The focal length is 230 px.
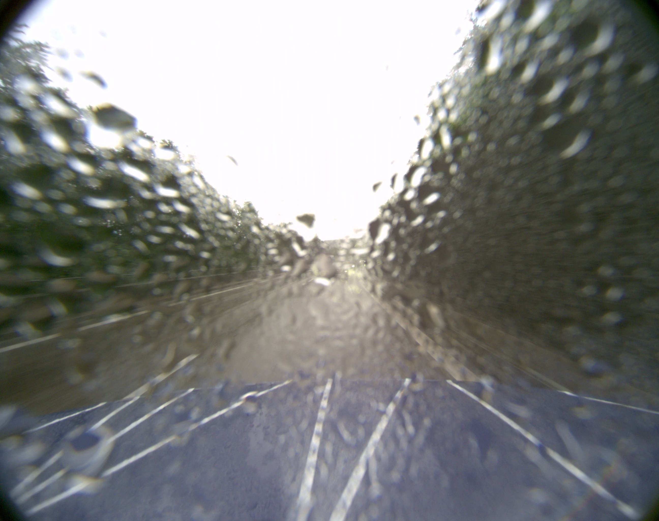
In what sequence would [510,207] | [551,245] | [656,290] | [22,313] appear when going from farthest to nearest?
[22,313] → [510,207] → [551,245] → [656,290]

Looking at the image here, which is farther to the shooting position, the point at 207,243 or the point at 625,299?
the point at 207,243

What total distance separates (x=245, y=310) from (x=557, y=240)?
8.33 metres

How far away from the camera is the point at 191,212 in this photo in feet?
79.7

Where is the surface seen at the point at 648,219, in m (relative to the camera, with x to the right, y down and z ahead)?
(3.46, -0.48, 2.51)

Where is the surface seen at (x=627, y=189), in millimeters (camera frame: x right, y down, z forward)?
(3584, -889, 2796)

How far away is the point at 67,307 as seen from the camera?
6909 mm

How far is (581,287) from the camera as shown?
122 inches

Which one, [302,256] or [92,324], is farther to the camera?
[302,256]

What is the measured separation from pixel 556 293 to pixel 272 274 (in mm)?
24831

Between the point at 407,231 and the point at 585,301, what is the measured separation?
997cm

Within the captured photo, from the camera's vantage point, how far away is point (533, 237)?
160 inches

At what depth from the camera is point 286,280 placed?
2060 centimetres

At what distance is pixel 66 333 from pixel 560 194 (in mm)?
11244

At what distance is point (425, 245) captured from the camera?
929 centimetres

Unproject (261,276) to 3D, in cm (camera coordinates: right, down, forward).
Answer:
(-690, 138, 2324)

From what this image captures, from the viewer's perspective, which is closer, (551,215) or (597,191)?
(597,191)

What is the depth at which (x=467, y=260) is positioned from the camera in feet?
19.0

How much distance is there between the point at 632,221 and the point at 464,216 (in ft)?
13.2

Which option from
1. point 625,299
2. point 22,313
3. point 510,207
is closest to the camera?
point 625,299

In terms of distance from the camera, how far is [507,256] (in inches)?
178

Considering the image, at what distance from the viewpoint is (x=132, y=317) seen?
7.69 metres

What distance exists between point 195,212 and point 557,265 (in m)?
29.8
